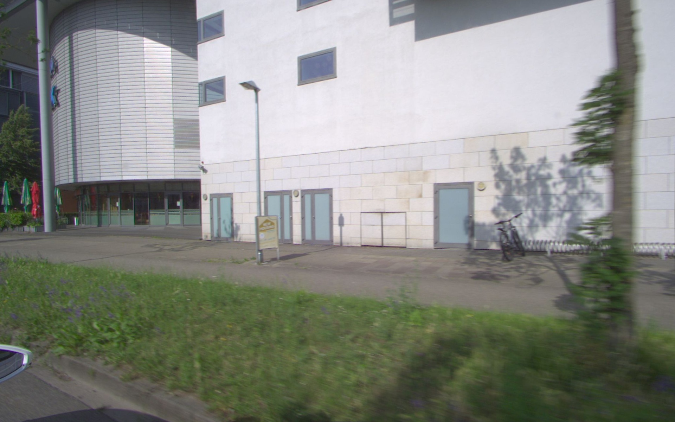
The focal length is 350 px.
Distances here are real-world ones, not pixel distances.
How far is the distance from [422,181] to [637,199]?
9484 millimetres

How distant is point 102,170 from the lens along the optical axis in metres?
24.9

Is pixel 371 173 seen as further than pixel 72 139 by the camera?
No

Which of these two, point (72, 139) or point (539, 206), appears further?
point (72, 139)

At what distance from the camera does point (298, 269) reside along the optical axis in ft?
27.7

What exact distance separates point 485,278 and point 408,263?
2258 millimetres

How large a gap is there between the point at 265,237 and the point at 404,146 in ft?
19.4

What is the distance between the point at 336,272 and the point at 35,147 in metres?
57.2

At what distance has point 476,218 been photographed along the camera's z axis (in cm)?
1116

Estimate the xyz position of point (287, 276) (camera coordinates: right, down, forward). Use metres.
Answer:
(-1.11, 1.24, 7.58)

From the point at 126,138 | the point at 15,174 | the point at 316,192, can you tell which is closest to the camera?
the point at 316,192

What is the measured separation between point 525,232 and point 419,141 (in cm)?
436

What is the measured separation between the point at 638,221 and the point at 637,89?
0.94m

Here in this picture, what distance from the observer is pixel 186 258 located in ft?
35.8

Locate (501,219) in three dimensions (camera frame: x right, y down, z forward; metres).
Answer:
(5.12, 0.06, 10.81)

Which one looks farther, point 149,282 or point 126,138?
point 126,138

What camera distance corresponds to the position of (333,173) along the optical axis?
13.6m

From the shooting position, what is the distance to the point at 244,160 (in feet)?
51.4

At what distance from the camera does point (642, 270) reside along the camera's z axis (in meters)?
2.56

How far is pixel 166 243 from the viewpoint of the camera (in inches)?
623

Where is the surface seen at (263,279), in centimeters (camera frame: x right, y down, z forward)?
(-159, 126, 735)

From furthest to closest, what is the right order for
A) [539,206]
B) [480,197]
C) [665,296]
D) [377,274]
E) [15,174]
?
[15,174] > [480,197] > [539,206] > [377,274] > [665,296]

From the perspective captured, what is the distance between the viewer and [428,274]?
7579 mm
